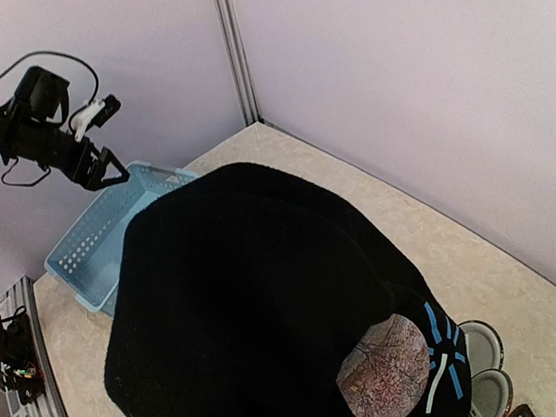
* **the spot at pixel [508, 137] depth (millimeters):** 314
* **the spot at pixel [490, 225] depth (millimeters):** 414
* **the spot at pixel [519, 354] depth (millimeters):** 285
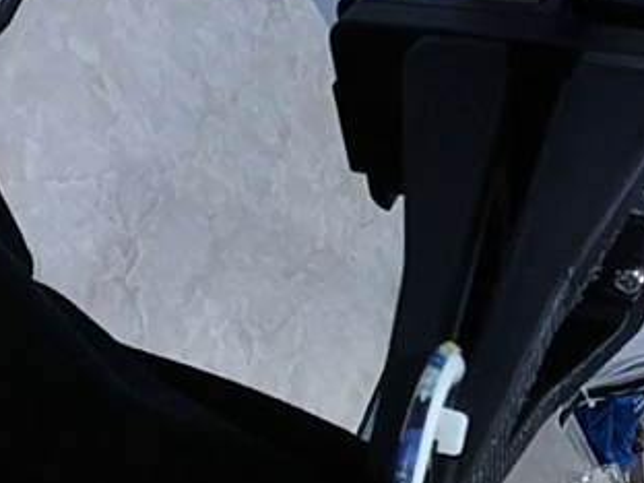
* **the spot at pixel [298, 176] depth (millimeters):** 570
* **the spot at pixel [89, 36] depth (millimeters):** 425
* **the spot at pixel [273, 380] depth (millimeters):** 479
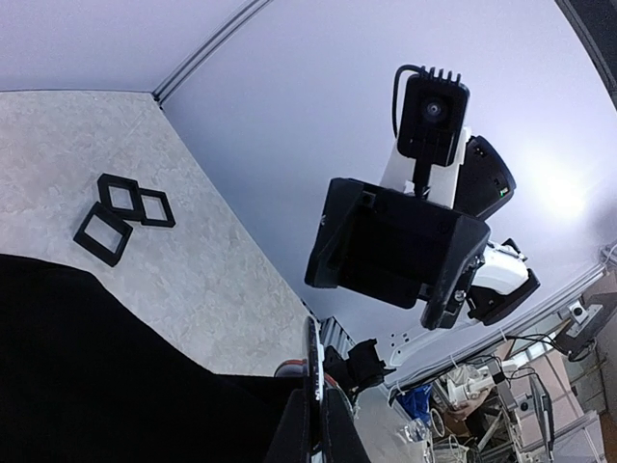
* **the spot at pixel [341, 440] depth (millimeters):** 68
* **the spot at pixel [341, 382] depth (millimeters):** 635
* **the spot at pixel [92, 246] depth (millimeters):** 381
